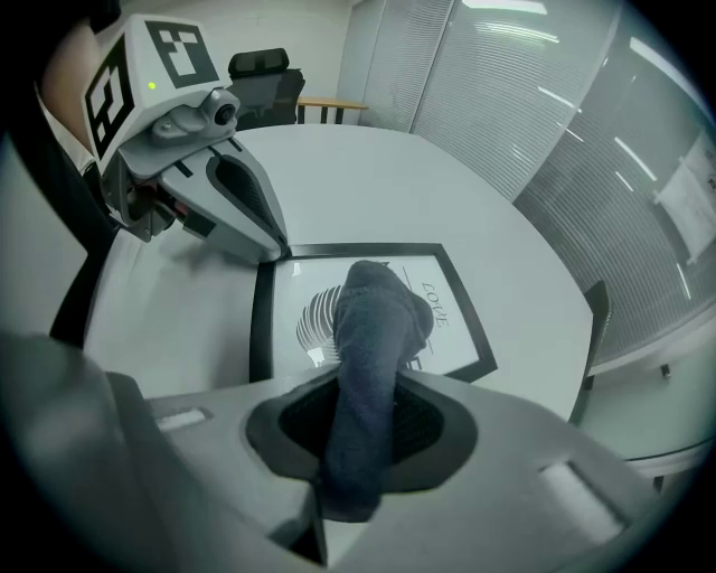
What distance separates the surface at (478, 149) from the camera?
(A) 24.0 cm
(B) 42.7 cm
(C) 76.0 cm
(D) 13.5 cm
(C) 76.0 cm
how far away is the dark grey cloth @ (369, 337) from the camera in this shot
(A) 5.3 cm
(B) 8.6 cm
(B) 8.6 cm
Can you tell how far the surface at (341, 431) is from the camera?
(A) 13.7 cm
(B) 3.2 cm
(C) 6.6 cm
(C) 6.6 cm
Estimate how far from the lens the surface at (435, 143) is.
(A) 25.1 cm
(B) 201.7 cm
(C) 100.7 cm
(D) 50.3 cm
(C) 100.7 cm
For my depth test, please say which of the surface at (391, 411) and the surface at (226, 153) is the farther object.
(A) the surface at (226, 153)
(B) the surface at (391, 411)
(A) the surface at (226, 153)
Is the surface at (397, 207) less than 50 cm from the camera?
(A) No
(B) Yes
(B) Yes
